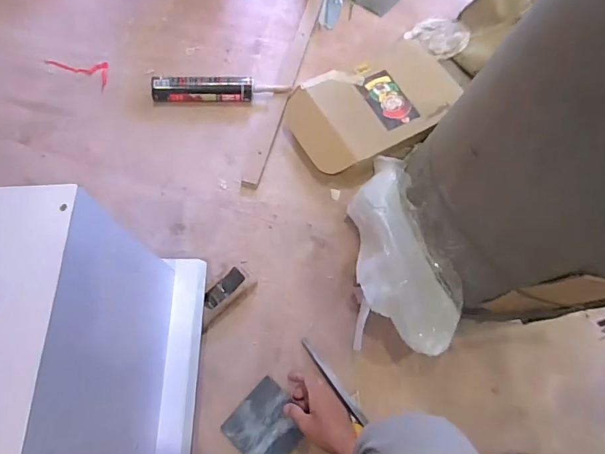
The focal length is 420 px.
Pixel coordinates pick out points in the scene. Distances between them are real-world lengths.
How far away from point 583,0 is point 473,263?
35.9cm

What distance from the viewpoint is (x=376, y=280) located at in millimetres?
713

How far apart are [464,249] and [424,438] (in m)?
0.404

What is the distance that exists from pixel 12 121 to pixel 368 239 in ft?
2.499

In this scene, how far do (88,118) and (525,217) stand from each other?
820 mm

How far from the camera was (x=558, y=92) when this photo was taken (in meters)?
0.502

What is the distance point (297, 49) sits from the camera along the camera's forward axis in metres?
0.990

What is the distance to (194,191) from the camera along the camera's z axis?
2.673 ft

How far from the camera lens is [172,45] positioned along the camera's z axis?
946 mm

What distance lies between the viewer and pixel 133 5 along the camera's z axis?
97.0cm

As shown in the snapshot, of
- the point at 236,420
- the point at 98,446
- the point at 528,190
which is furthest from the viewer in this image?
the point at 236,420

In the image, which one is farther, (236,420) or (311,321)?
(311,321)

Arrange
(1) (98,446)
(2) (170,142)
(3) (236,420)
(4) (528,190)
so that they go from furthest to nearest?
(2) (170,142) → (3) (236,420) → (4) (528,190) → (1) (98,446)

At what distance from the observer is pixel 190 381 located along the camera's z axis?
63.9cm

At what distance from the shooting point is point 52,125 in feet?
2.706

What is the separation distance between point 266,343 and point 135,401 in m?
0.267

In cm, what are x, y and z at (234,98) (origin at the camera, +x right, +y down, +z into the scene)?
(-15.3, -27.5, 89.8)

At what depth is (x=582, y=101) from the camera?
1.589 feet

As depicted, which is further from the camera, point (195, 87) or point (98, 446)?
point (195, 87)

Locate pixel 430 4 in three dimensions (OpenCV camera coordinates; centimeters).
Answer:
(29.5, -53.9, 111.4)

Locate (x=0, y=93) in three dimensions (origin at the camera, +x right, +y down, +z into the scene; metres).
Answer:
(-0.664, -0.296, 0.830)

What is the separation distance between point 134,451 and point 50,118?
701mm

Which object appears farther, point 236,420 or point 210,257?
point 210,257
